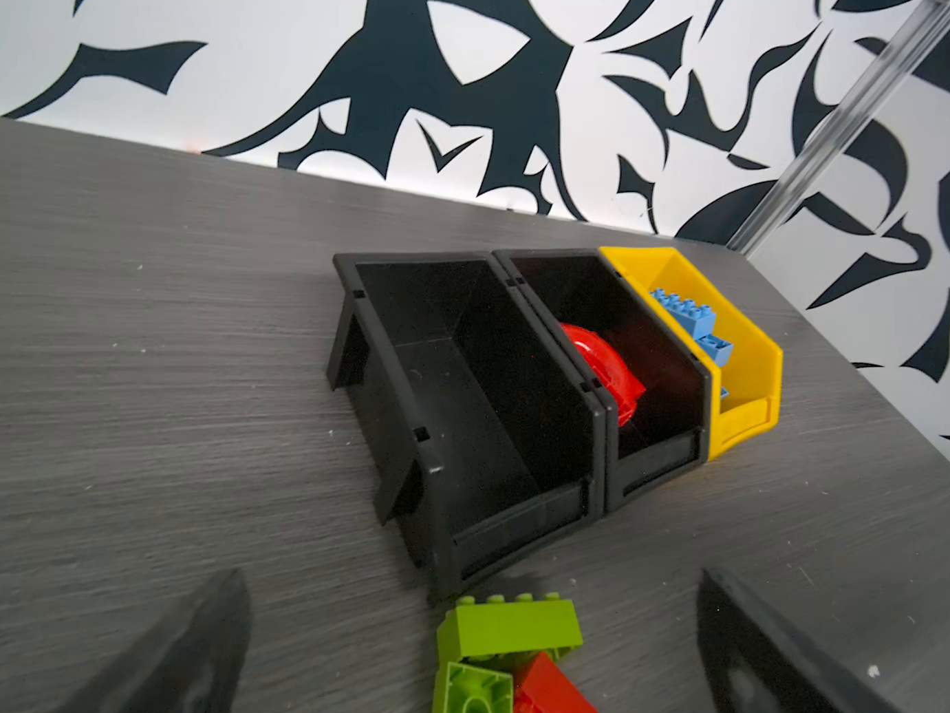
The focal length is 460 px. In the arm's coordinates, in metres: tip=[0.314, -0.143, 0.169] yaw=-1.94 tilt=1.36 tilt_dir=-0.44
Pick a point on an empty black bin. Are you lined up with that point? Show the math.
Empty black bin: at (468, 382)
Spot straight below the gripper: below the image
Gap right in the image ~ 0.056 m
Gap up in the image ~ 0.210 m
Image right, in the arm's axes = (cos(yaw), sin(yaw)) = (cos(-1.94), sin(-1.94)) = (-0.361, -0.933)
Image up, in the arm's axes = (-sin(yaw), cos(yaw)) = (0.933, -0.361)
Move = gap right * image right + gap up * image up = 0.056 * (-0.361, -0.933) + 0.210 * (0.933, -0.361) = (0.176, -0.128) m
New position = tip + move = (0.314, -0.143) + (0.176, -0.128) = (0.490, -0.271) m
Distance to move = sqrt(0.176**2 + (-0.128)**2) = 0.218 m
Lined up (within 0.02 m)? 0.218 >= 0.02, so no
